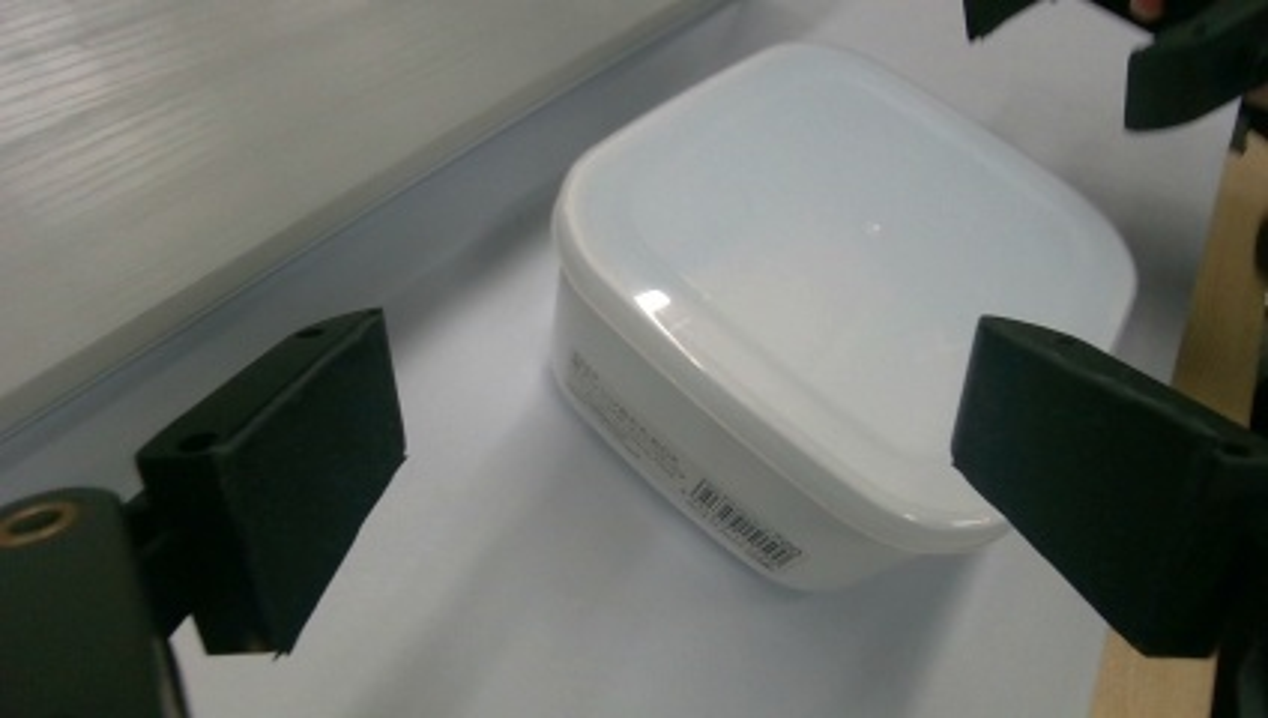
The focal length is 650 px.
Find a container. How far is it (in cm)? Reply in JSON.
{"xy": [802, 222], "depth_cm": 14.5}
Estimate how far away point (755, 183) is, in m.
0.148
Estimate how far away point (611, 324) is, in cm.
12.8
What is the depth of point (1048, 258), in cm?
15.3
